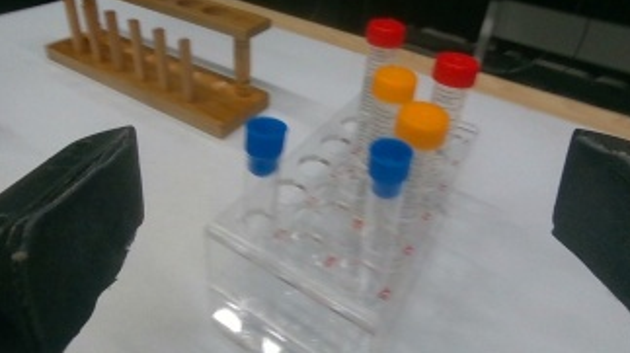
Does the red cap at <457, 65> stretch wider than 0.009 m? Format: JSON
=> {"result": true}
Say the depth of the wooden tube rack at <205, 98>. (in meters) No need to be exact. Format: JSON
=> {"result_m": 0.37}
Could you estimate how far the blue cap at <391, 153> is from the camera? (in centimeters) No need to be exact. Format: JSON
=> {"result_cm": 15}
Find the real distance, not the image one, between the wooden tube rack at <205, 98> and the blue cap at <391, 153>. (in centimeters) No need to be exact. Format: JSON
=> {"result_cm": 25}
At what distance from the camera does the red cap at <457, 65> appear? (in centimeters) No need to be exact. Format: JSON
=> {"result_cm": 20}
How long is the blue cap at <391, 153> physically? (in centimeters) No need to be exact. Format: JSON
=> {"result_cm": 2}
